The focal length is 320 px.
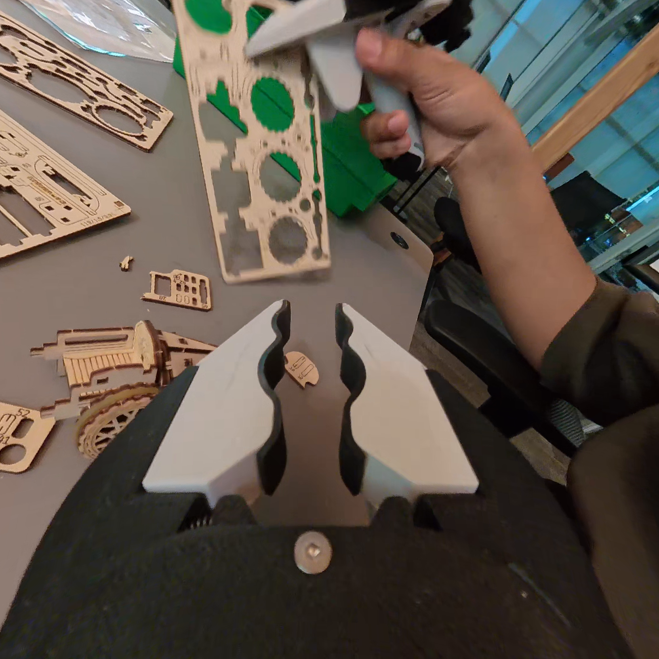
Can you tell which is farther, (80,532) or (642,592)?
(642,592)

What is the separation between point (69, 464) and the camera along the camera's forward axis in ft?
0.382

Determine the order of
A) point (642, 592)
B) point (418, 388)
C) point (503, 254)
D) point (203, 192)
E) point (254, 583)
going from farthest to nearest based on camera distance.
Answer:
point (503, 254), point (203, 192), point (642, 592), point (418, 388), point (254, 583)

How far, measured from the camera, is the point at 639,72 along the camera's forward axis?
74.50 inches

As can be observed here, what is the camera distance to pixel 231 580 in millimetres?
46

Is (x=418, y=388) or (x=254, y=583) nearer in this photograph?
(x=254, y=583)

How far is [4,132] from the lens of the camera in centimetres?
18.1

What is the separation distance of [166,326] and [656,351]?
365mm

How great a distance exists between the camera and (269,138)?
0.214 meters

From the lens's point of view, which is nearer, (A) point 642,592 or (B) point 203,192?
(A) point 642,592

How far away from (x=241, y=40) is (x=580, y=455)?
14.85 inches

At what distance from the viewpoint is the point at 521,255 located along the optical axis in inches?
11.23

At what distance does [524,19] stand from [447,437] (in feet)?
22.514

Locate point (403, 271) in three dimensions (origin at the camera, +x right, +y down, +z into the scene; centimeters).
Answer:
(9.5, -7.5, 41.8)

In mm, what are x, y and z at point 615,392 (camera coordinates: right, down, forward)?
(253, 56, 290)

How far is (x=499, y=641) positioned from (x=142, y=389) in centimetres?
12.0

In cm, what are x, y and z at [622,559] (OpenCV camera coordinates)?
(17.0, 13.4, 18.9)

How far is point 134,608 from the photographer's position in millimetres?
43

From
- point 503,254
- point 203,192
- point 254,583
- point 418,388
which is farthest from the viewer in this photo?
point 503,254

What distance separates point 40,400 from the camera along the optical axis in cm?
12.2

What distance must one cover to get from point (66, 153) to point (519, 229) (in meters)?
0.342

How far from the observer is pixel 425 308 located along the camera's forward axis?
77.50 inches

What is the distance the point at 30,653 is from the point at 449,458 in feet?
0.242
